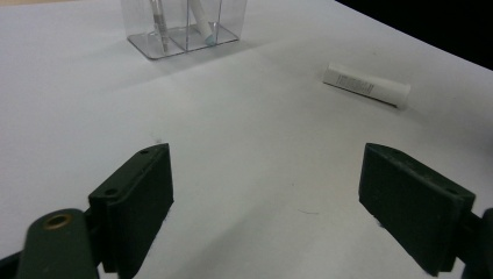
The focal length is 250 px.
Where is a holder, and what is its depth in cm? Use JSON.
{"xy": [179, 31], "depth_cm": 25.8}
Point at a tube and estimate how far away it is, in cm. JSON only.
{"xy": [366, 86], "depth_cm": 27.5}
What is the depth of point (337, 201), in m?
0.179
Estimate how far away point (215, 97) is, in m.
0.238
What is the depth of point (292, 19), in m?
0.422
